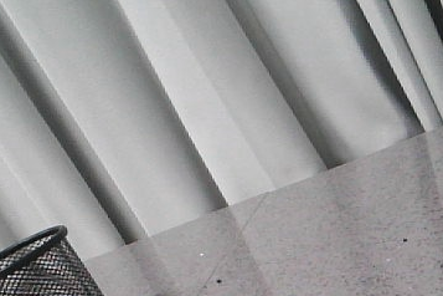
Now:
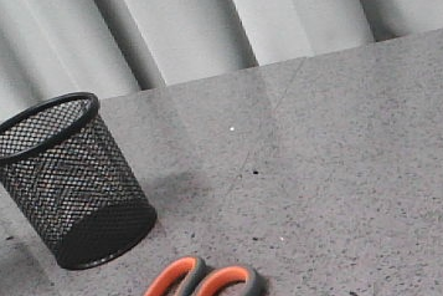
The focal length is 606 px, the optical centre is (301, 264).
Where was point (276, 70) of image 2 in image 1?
[243, 205]
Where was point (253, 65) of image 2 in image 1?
[224, 206]
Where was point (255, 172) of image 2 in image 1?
[218, 281]
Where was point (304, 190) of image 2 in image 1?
[261, 285]
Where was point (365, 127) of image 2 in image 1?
[316, 229]
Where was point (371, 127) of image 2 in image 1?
[321, 227]
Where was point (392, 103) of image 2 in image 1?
[340, 207]
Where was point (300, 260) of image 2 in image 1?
out of view
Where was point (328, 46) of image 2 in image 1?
[286, 179]
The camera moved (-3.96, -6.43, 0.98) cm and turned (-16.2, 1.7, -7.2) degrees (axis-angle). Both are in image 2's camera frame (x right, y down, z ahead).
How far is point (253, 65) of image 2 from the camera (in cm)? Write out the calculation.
Match in image 1: (224, 206)
Lens distortion: small
Without the rotation = (224, 206) rotated by (16.2, -1.7, 7.2) degrees = (219, 12)
Shift in y = 12 − 65 = -53 px
Pixels from centre = 12 − 264 = -252 px
Depth = (focal length × move down − pixels from centre × move ahead) / shift = (606 × (-6.43) − (-252) × 0.98) / (-53) = (-3896.58 − (-246.96)) / (-53) = -3649.62 / (-53) = 68.9 cm
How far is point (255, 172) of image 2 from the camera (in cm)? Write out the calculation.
Match in image 1: (218, 281)
Lens distortion: small
Without the rotation = (218, 281) rotated by (16.2, -1.7, 7.2) degrees = (206, 94)
Shift in y = 94 − 172 = -78 px
Pixels from centre = 94 − 264 = -170 px
Depth = (focal length × move down − pixels from centre × move ahead) / shift = (606 × (-6.43) − (-170) × 0.98) / (-78) = (-3896.58 − (-166.6)) / (-78) = -3729.98 / (-78) = 47.8 cm
